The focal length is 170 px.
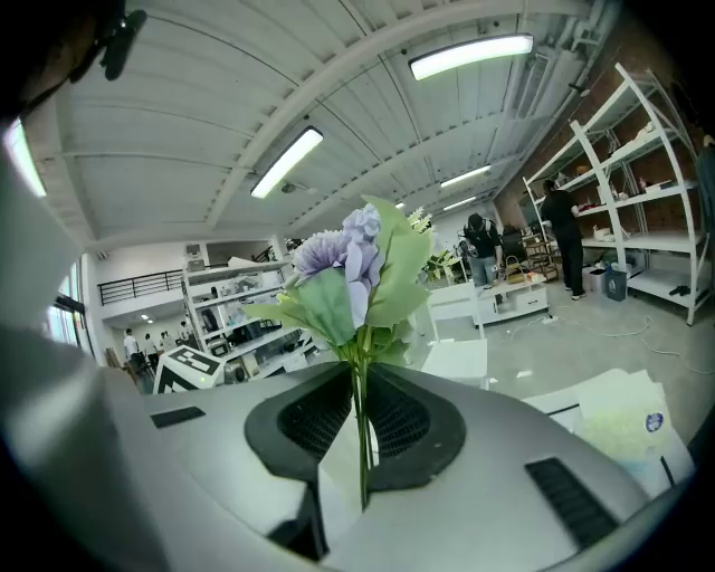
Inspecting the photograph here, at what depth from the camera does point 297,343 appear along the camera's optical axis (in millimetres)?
3122

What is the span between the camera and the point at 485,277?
85.57 inches

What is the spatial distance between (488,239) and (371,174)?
2.262m

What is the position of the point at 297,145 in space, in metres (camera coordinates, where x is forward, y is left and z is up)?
(1.343, 0.605, 1.309)

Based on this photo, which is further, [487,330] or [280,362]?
[280,362]

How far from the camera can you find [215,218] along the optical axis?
2.144m

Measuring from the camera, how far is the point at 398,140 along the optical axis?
2.137 metres

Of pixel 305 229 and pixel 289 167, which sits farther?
pixel 305 229

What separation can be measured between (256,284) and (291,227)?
1959mm

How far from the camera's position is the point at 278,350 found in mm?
3001

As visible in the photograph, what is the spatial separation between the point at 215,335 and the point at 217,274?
3.076 ft

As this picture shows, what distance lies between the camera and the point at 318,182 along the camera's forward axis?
8.912 feet

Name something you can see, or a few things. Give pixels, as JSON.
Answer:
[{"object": "white packet", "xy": [627, 419]}, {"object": "flowers", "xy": [359, 274]}]

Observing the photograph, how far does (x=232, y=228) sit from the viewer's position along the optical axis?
2.828 m

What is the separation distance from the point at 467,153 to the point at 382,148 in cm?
205.2

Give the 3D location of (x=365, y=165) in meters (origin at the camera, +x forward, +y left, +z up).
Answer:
(2.640, -0.110, 1.998)

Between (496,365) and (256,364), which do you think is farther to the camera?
(256,364)

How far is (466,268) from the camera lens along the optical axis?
440.2cm
